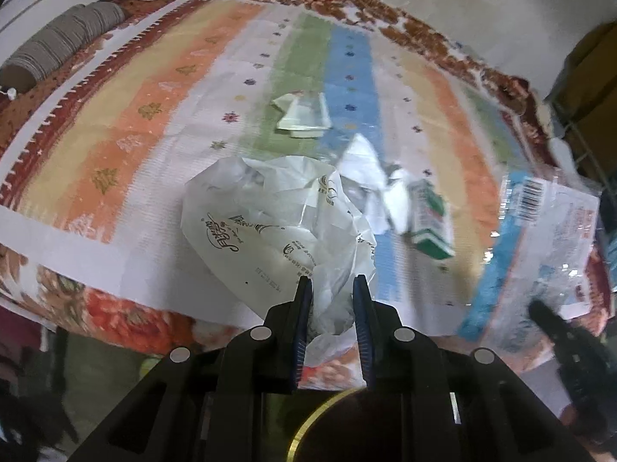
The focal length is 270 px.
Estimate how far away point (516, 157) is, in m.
0.680
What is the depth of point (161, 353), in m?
0.207
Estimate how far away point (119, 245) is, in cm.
21.0
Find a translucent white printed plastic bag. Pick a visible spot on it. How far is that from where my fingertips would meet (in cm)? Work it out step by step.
Where the fingertips would meet: pixel (331, 290), depth ≈ 13.1 cm
Translucent white printed plastic bag: pixel (264, 225), depth ≈ 15.1 cm
Forward = object depth - fingertip depth = 15.1 - 13.1 = 2.0 cm
Right of the fingertips ≈ -3.9 cm
Down from the fingertips ≈ -3.2 cm
Straight-line distance = sqrt(forward^2 + right^2 + down^2) = sqrt(2.0^2 + (-3.9)^2 + (-3.2)^2) = 5.4 cm
